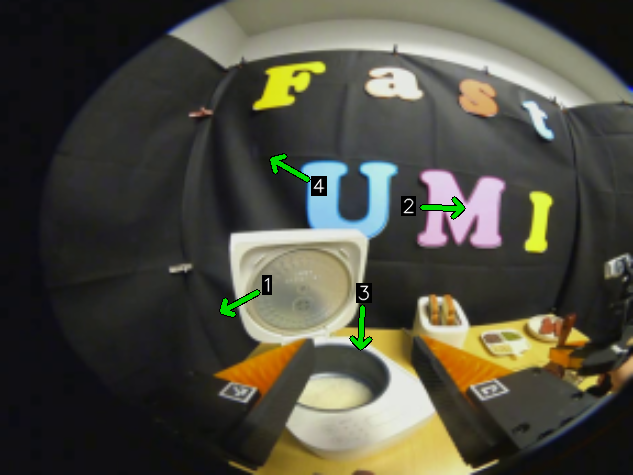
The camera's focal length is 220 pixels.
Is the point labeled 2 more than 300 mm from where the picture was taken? Yes
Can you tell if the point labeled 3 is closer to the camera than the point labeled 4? Yes
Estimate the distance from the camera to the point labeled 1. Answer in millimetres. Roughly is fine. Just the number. 828
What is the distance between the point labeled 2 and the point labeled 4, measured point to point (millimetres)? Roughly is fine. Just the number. 717
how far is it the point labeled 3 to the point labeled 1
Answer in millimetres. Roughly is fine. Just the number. 670
